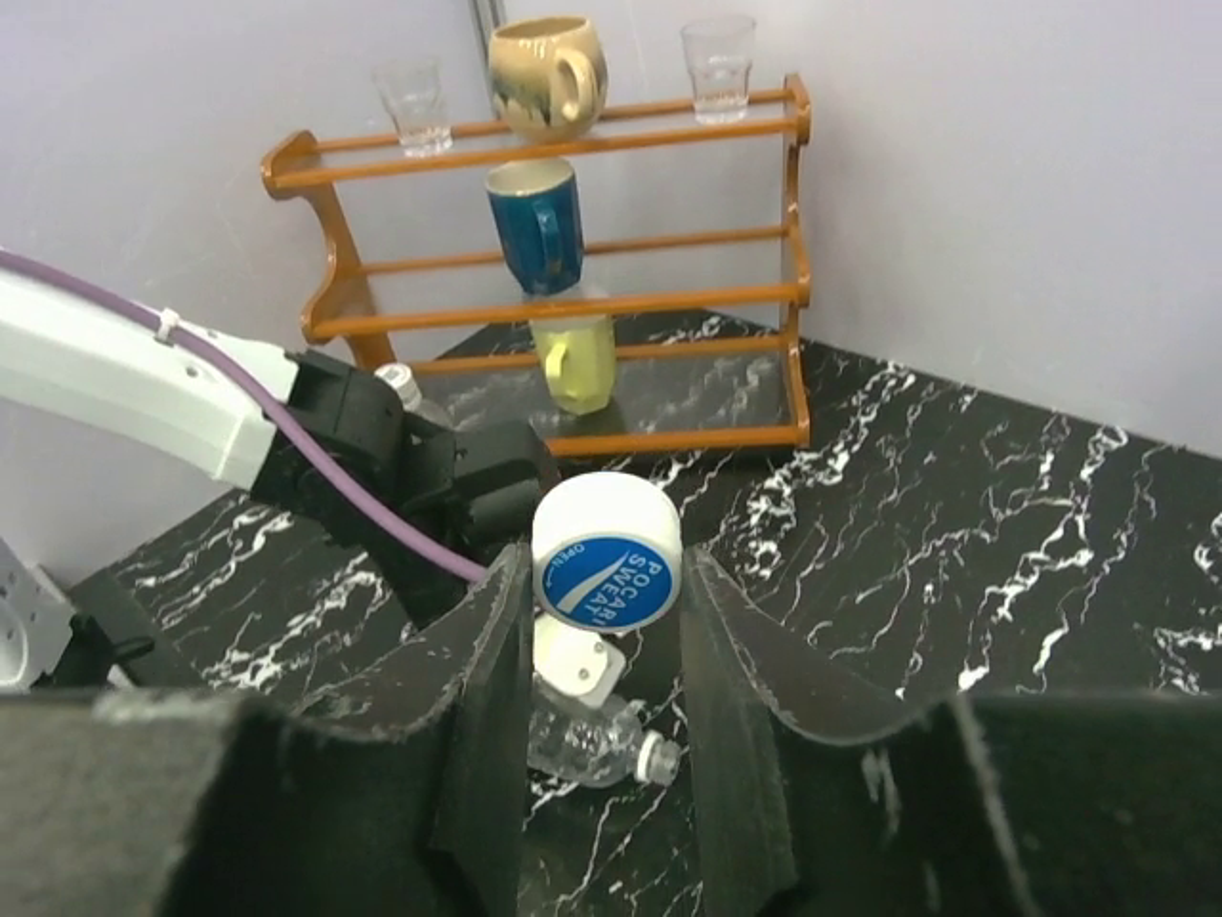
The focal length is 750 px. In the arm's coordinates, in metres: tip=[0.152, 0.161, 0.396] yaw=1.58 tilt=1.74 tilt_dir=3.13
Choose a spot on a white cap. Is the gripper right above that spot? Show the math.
White cap: pixel (604, 535)
Going straight down, the gripper lands at: (609, 564)
Error right in the image ≈ 0.002 m
Error up in the image ≈ -0.009 m, after correcting for the viewing angle (in raw pixels, the point is above the landing spot)
Image right, in the arm's axes = (cos(yaw), sin(yaw)) = (cos(1.58), sin(1.58)) = (-0.009, 1.000)
Image up, in the arm's axes = (-sin(yaw), cos(yaw)) = (-1.000, -0.009)
Move = error right · image right + error up · image up = 0.002 · (-0.009, 1.000) + (-0.009) · (-1.000, -0.009) = (0.009, 0.002) m
Goal = tip + move = (0.152, 0.161) + (0.009, 0.002) = (0.161, 0.163) m
Distance to move = √(0.009² + 0.002²) = 0.009 m
Lined up (within 0.02 m)? 0.009 < 0.02, so yes
